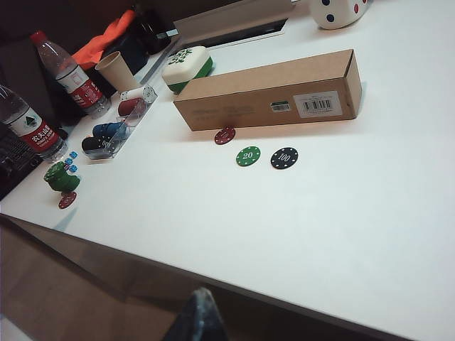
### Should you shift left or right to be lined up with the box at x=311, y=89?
Right

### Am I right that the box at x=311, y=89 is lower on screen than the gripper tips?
No

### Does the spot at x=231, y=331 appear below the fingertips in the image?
Yes

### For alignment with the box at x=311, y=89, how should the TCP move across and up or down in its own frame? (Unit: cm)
10.7 cm to the right and 5.0 cm down

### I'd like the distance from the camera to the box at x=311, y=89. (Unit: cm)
42.5 cm

